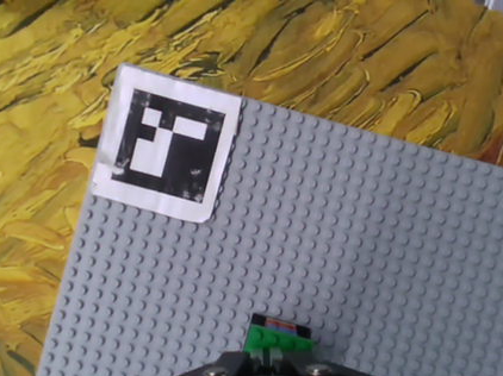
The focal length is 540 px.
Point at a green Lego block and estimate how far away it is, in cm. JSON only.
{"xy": [265, 338], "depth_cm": 26.7}
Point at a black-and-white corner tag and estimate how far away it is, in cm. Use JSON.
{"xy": [169, 129], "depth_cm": 28.6}
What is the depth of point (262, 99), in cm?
28.8
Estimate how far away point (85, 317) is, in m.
0.29
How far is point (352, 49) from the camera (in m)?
0.29
